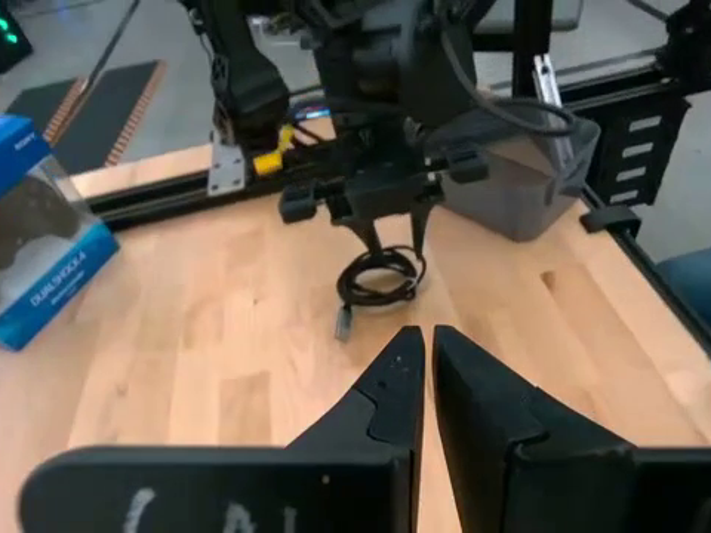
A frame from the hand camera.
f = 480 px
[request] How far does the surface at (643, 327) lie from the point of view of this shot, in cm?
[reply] roughly 41.0 cm
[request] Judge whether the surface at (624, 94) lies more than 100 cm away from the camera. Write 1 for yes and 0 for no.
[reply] 0
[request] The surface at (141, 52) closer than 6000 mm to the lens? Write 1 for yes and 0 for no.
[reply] 1
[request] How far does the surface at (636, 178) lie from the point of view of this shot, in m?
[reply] roughly 0.722 m
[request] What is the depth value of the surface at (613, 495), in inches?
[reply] roughly 1.4 in
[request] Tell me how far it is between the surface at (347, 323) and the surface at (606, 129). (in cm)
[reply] roughly 47.4 cm
